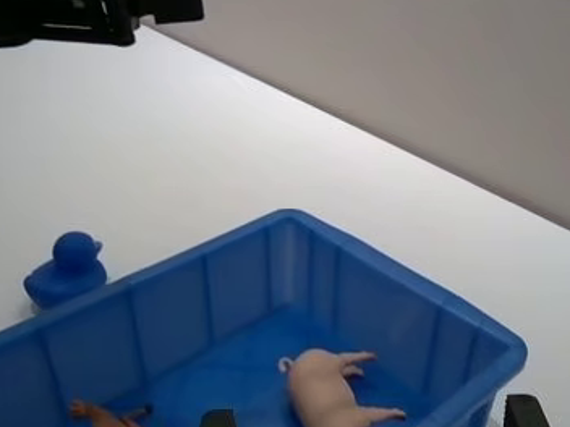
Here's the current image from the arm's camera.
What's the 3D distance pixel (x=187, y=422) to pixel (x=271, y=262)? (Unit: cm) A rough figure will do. approximately 11 centimeters
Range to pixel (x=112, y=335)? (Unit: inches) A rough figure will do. approximately 13 inches
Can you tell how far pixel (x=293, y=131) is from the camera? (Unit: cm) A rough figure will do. approximately 67 centimeters
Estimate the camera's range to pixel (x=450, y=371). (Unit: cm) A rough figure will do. approximately 33 centimeters
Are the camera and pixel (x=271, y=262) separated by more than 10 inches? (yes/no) yes
